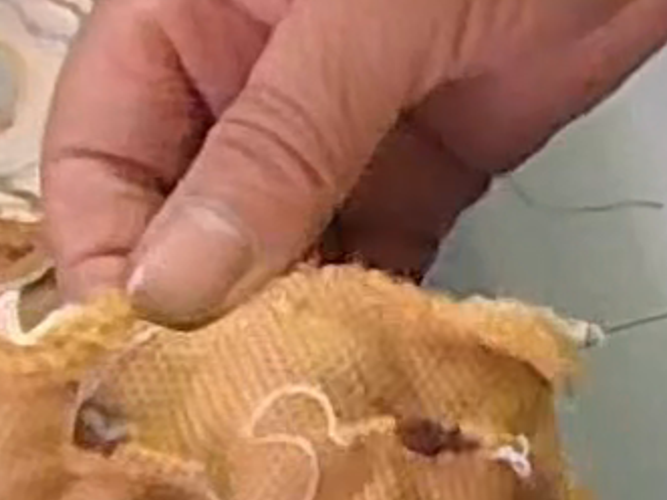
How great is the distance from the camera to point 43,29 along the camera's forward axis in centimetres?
47.1

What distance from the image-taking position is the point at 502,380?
0.628 feet

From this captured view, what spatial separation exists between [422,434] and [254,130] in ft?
0.16

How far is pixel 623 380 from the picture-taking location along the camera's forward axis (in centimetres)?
63.2

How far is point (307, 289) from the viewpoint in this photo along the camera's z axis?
7.73 inches

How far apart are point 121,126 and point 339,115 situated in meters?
0.04

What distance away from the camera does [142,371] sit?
0.640ft

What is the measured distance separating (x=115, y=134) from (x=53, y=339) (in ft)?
0.14

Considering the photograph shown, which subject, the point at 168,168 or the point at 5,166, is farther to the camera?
the point at 5,166

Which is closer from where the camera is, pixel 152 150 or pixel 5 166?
pixel 152 150

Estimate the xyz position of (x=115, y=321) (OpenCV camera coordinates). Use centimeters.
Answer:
(-2.8, 0.9, 19.3)

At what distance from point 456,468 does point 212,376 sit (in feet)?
0.11

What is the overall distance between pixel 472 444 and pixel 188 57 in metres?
0.08

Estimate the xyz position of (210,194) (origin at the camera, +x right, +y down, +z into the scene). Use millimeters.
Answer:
(-17, -8, 204)

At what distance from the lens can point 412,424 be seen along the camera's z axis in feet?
0.61

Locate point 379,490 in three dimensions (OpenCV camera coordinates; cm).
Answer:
(0.6, 3.1, 18.7)

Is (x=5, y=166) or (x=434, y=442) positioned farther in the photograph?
(x=5, y=166)

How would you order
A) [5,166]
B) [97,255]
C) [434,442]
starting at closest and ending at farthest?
[434,442]
[97,255]
[5,166]

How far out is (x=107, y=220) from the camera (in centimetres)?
21.6

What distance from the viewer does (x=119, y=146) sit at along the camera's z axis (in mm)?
221

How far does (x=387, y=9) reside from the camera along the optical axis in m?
0.20

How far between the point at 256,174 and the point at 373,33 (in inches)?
0.99

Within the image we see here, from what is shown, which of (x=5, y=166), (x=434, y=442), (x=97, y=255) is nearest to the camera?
(x=434, y=442)
